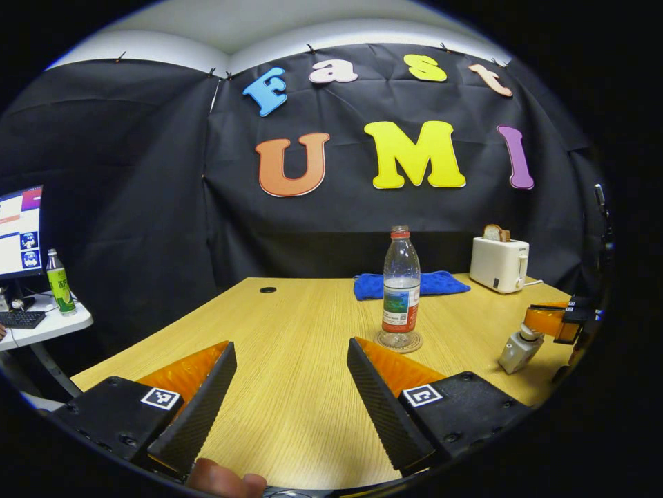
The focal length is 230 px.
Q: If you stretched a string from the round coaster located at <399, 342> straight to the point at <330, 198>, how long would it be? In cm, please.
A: 55.4 cm.
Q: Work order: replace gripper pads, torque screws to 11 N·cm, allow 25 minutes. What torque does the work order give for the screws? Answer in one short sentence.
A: The screws should be torqued to 11 N·cm.
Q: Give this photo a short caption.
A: Gripper facing a bottle and toaster
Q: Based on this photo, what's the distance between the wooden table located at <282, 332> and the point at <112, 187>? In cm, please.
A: 73.5 cm.
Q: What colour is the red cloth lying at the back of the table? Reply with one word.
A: Blue
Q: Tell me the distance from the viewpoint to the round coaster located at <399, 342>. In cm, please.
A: 31.8 cm.
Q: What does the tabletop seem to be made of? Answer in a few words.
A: Light wood or wood-effect laminate
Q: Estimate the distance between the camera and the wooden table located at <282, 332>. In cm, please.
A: 37.4 cm.
